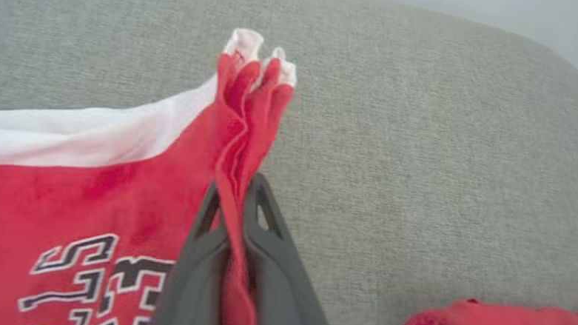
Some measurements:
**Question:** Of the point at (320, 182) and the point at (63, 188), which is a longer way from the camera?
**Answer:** The point at (320, 182)

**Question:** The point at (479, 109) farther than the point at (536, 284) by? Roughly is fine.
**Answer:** About 0.04 m

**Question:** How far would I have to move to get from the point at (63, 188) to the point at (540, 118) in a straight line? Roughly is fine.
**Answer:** About 0.28 m

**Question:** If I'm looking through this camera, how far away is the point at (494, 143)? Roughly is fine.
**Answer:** About 0.22 m

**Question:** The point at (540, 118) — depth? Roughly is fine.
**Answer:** About 0.25 m

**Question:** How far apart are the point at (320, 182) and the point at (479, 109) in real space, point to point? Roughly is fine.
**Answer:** About 0.12 m

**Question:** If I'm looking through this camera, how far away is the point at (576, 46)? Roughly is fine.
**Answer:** About 0.50 m

